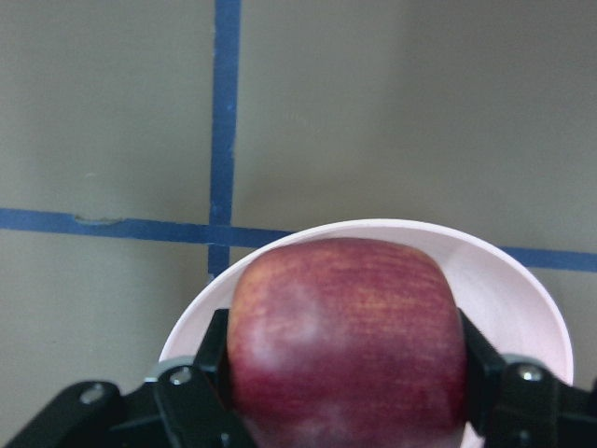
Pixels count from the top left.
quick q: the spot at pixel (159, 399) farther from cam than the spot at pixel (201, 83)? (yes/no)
No
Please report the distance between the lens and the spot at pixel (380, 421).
11.0 cm
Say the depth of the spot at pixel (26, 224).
19.2 cm
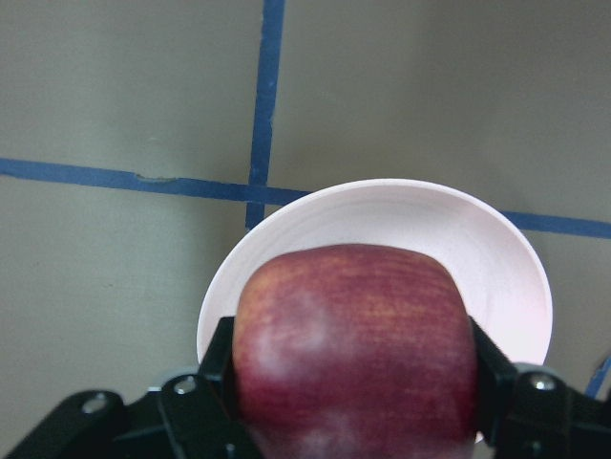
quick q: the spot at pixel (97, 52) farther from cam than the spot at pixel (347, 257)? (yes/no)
Yes
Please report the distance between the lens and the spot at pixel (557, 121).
23.4 cm
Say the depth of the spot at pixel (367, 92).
22.4 cm
